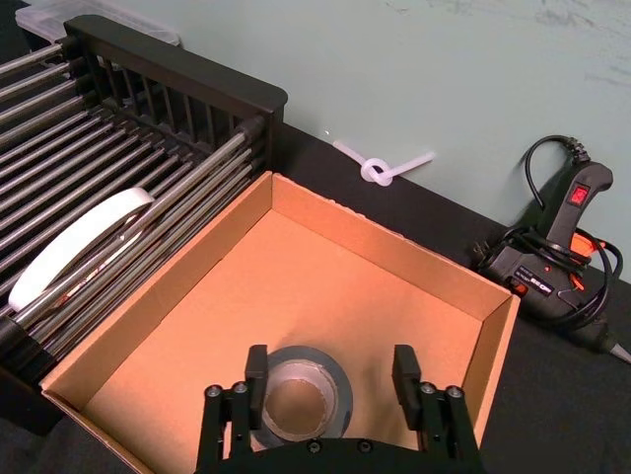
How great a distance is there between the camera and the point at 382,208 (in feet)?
1.130

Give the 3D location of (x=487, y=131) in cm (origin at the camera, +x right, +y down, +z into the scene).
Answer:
(13.1, -8.6, 29.8)

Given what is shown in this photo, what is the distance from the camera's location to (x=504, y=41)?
0.836 ft

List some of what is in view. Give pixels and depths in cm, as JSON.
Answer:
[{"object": "thick grey-silver tape roll", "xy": [301, 396], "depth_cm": 23.6}]

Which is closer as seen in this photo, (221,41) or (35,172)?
(35,172)

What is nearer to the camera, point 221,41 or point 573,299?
point 573,299

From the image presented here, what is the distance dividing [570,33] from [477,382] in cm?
21.7

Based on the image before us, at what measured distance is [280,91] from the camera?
0.288 m

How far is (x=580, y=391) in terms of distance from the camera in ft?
0.835

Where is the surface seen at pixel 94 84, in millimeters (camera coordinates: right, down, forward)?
(-212, -150, 365)

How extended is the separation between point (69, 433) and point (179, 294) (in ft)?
0.316

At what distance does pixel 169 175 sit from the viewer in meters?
0.338

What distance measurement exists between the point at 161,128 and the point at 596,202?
36.7 cm

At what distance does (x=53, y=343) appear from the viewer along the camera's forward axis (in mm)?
193

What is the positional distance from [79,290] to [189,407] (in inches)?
3.57

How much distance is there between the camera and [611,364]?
0.268 meters

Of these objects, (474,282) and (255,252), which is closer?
(474,282)

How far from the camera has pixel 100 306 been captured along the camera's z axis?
0.689 ft
